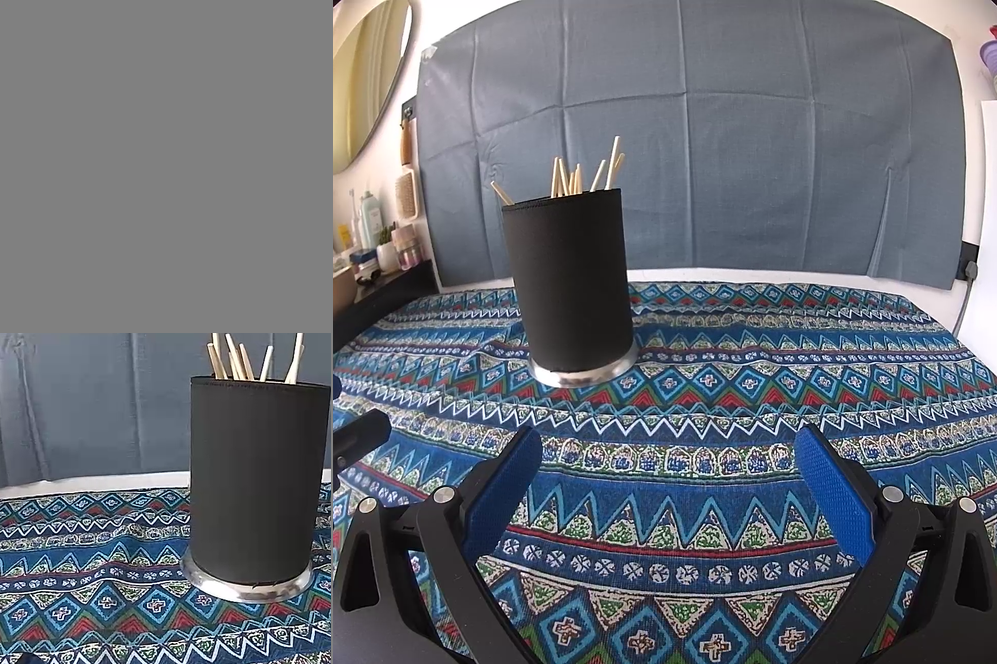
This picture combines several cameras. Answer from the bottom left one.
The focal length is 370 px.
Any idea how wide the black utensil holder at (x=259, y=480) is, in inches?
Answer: 3.8 inches
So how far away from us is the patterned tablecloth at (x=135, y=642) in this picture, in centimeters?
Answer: 24.1 centimeters
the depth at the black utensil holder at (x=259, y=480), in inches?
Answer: 9.6 inches
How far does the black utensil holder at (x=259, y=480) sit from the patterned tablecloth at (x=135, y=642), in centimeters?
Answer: 13.7 centimeters
